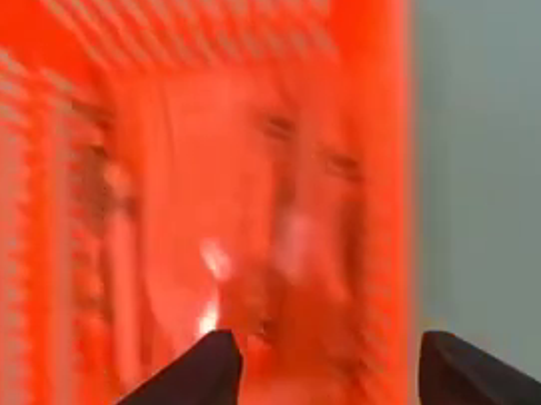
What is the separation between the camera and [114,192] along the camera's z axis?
0.212 m

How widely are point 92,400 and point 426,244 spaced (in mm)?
120

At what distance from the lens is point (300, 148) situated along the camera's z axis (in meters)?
0.204

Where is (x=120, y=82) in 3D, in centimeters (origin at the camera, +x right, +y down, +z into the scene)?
(-5.0, -4.0, 21.9)

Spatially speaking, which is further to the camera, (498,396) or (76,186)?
(76,186)

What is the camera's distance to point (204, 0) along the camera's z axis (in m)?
0.183

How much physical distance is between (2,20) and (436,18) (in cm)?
13.1

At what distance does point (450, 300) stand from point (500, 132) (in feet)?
0.180

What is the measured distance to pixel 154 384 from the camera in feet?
0.271

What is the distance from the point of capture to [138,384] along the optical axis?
0.205 metres

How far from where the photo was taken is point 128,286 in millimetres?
209

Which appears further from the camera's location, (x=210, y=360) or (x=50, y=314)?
(x=50, y=314)

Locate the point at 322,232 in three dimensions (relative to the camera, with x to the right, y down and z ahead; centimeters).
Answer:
(1.6, 1.0, 20.1)

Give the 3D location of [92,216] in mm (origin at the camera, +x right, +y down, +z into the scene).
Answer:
(-58, 5, 211)

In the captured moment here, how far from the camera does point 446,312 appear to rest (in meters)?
0.202

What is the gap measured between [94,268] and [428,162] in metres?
0.113

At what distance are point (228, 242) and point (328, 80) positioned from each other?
0.195 ft

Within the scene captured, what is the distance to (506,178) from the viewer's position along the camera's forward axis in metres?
0.203

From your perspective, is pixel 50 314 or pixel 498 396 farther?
pixel 50 314

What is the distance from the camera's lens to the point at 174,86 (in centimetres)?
21.4
